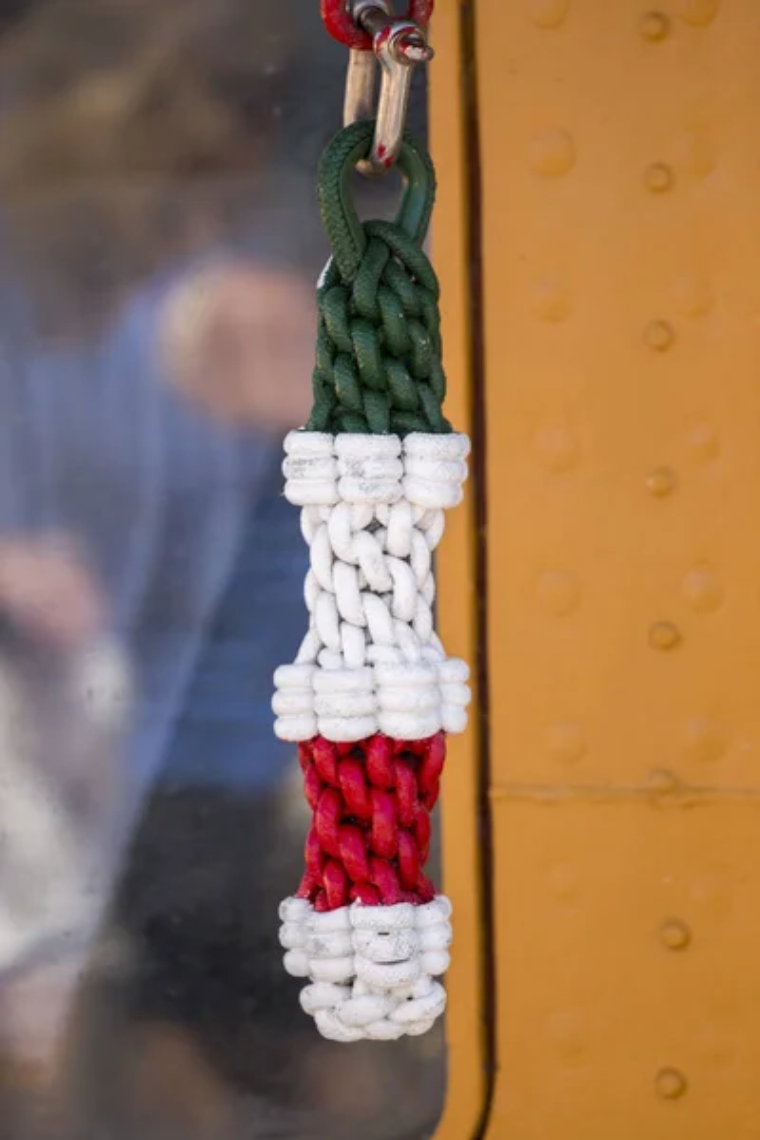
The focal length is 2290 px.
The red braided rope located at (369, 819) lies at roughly 68.0cm from the camera.
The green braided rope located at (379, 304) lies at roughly 68.2cm from the camera.
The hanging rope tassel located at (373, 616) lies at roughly 67.9cm from the camera.
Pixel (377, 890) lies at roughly 67.4cm from the camera.
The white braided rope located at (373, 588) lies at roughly 68.3cm from the camera.
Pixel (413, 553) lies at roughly 68.7cm from the camera.
